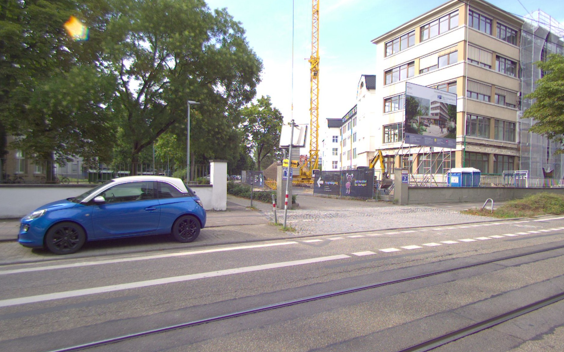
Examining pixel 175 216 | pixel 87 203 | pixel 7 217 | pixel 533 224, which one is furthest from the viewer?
pixel 533 224

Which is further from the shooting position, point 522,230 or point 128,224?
point 522,230

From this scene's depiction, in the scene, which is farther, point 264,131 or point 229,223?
point 264,131

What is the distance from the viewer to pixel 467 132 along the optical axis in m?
36.4

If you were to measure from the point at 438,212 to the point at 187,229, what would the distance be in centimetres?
1146

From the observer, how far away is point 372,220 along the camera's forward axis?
11.5m

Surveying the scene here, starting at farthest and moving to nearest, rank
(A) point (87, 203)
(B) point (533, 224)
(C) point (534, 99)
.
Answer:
(C) point (534, 99) → (B) point (533, 224) → (A) point (87, 203)

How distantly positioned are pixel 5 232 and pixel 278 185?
9.01 m

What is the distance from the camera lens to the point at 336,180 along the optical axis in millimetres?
23045

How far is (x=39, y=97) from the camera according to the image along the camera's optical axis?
602 inches

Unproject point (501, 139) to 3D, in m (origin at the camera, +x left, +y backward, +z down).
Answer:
(-27.56, -39.46, -4.40)

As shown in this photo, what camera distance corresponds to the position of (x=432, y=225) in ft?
34.0

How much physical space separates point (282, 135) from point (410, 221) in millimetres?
5760

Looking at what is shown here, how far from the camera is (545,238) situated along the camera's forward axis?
26.2 ft

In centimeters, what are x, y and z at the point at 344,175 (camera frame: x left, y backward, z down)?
(-436, -2218, -3)

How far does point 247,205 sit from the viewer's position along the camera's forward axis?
530 inches

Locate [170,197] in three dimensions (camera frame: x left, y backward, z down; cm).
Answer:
(252, -723, 47)

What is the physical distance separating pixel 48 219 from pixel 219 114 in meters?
13.1

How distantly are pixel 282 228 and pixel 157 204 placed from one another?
350 cm

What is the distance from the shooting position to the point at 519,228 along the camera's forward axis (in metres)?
9.80

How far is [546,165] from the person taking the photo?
42.1 m

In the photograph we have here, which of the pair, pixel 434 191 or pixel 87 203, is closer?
pixel 87 203

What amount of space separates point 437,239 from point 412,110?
12880mm
